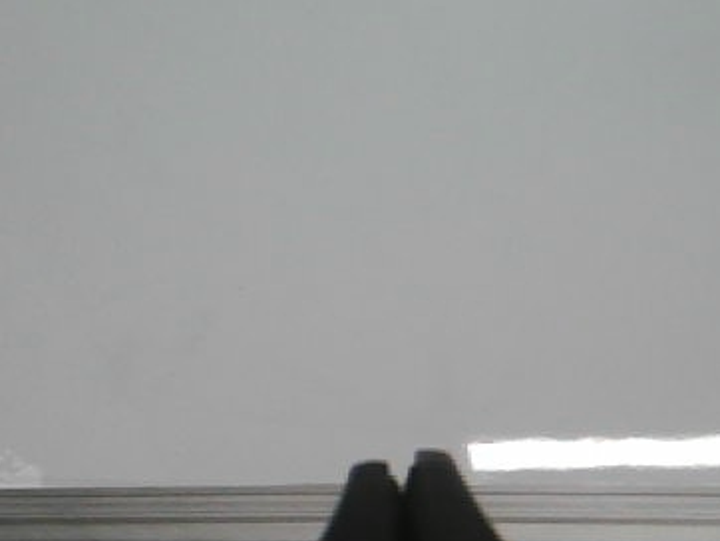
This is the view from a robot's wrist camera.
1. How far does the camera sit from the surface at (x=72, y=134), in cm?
33.9 cm.
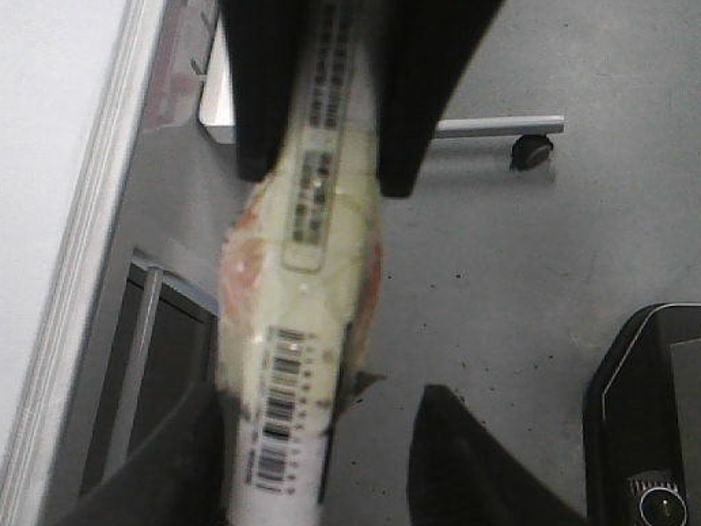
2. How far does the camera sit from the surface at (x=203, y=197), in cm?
46.4 cm.
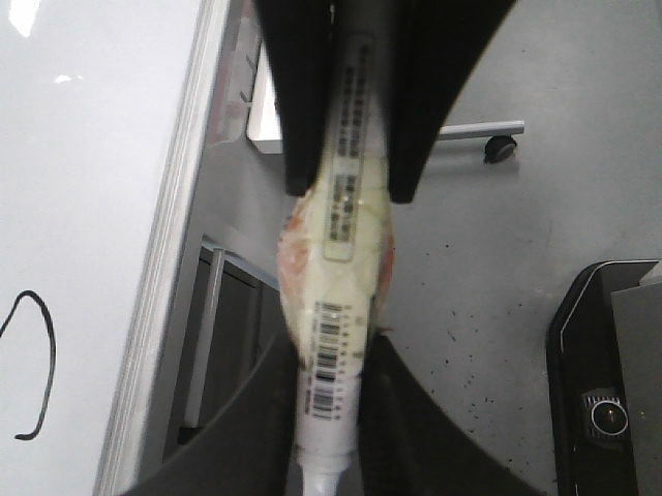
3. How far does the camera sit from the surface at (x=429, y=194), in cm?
114.1 cm.
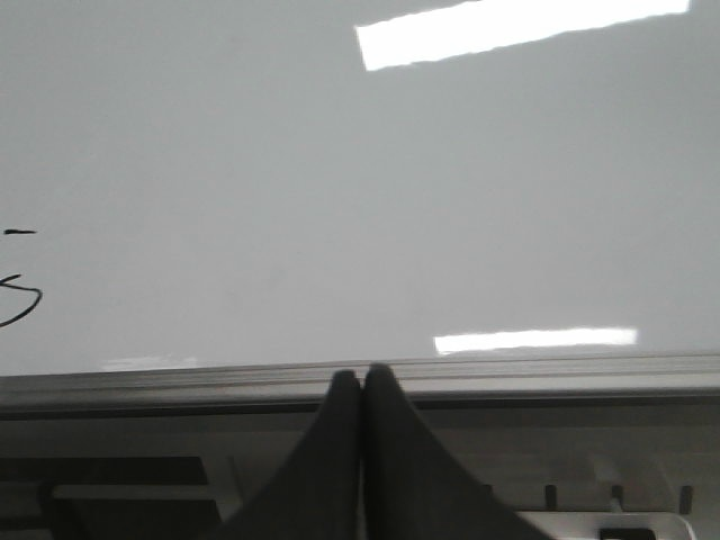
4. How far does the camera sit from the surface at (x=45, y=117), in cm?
36.2 cm.
